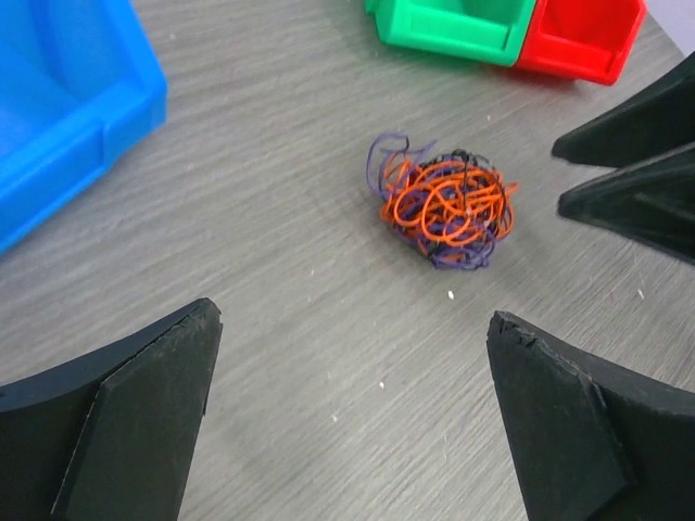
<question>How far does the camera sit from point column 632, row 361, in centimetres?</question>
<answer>about 34.7 cm</answer>
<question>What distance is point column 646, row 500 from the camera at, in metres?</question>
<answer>about 0.067 m</answer>
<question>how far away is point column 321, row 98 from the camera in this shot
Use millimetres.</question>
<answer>about 339 mm</answer>
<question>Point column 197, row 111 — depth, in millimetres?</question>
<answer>about 300 mm</answer>
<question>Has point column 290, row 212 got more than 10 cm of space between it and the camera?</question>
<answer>yep</answer>
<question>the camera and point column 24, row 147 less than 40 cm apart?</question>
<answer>yep</answer>
